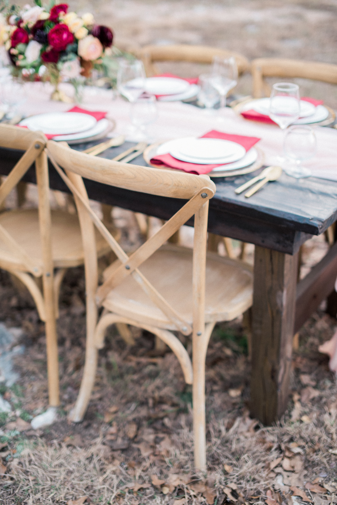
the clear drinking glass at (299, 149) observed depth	1.8 metres
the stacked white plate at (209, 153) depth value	1.9 metres
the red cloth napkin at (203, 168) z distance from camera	1.8 metres
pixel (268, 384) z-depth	2.0 metres
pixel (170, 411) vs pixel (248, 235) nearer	pixel (248, 235)
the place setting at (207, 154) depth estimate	1.9 metres
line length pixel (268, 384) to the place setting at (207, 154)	0.7 metres
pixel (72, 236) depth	2.2 metres
